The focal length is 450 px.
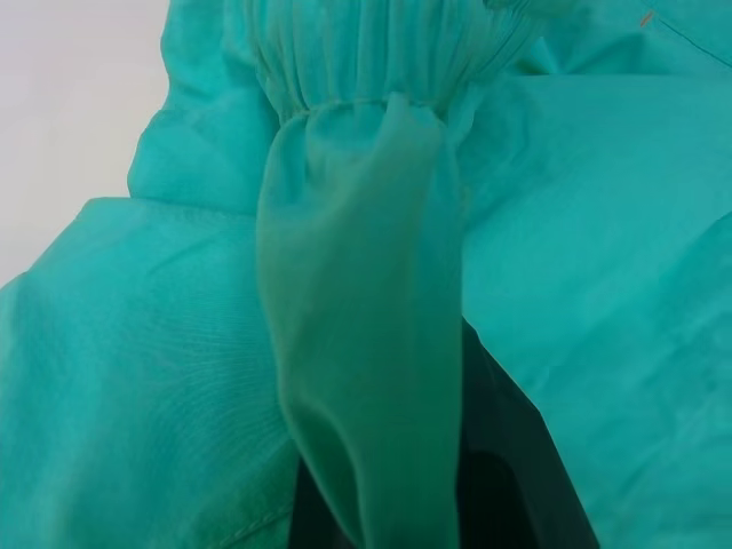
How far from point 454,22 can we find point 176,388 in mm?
82

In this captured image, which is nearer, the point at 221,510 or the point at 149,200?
the point at 221,510

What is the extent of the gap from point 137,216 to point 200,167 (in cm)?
1.7

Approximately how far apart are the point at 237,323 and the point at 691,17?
7.47 inches

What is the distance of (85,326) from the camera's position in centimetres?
8.5

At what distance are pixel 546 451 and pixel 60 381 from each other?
86 millimetres

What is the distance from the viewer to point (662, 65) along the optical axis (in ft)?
0.505

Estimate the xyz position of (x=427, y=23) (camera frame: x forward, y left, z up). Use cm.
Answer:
(7.8, -1.1, 4.4)

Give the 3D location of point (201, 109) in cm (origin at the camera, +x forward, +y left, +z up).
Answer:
(10.6, 3.9, 4.0)

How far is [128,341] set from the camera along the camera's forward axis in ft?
0.269

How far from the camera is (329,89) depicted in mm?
78

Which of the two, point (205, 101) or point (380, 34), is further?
point (205, 101)

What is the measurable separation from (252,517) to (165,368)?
32 millimetres

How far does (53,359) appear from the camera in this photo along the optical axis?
0.277ft

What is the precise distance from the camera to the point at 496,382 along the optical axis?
7.0 cm

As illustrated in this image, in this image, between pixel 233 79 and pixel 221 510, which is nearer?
pixel 221 510

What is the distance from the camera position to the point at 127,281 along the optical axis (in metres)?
0.086

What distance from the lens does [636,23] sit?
0.157 meters

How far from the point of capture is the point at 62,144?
19.7cm

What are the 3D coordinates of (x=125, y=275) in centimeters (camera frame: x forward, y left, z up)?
(8.7, 4.7, 0.0)
